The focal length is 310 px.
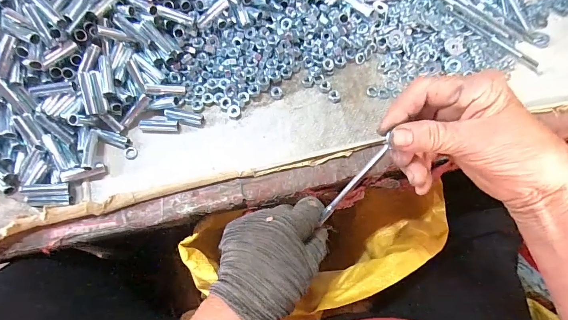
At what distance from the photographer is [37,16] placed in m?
0.287

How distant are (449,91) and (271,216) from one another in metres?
0.168

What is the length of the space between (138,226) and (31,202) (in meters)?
0.111

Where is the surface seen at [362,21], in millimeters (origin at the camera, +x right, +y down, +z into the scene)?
(90, -162, 377)

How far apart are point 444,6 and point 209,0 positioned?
11.13 inches

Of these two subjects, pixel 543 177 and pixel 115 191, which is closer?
pixel 543 177

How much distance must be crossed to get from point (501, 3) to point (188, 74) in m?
0.393

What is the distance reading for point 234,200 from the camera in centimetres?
32.1

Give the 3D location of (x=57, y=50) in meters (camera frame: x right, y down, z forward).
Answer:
(-0.229, -0.110, 0.298)

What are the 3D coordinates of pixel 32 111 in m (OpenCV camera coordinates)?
(-0.260, -0.050, 0.303)

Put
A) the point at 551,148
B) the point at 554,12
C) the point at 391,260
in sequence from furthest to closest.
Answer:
the point at 554,12 → the point at 391,260 → the point at 551,148

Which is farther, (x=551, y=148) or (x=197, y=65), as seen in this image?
(x=197, y=65)

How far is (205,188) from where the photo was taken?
32.6 centimetres

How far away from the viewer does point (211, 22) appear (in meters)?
0.357

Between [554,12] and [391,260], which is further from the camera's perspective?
[554,12]

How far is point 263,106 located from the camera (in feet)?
1.181

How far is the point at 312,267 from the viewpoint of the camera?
272mm

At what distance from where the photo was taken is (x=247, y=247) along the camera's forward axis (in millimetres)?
266

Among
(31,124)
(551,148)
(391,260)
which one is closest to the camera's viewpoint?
(551,148)

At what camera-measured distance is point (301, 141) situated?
347 mm

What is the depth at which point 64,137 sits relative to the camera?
310mm

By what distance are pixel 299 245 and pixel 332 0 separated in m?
0.294

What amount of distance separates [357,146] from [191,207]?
0.622ft
